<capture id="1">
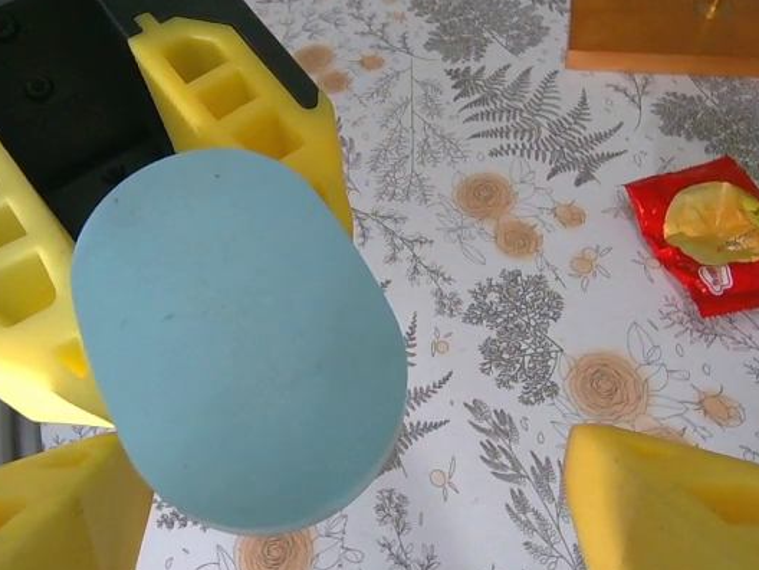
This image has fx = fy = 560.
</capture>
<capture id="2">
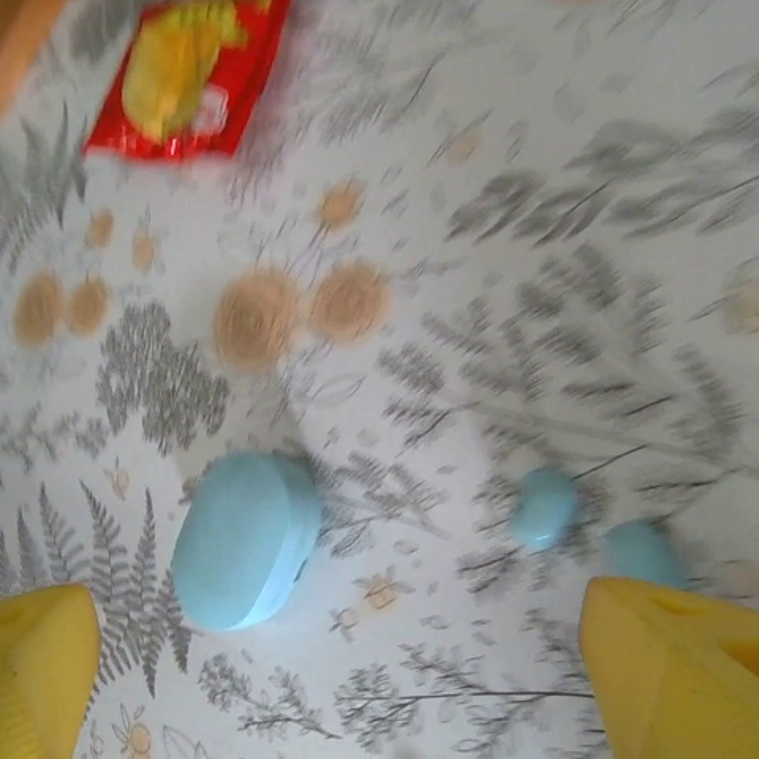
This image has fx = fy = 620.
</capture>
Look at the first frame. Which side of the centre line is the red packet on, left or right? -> Right.
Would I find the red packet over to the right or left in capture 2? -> Left.
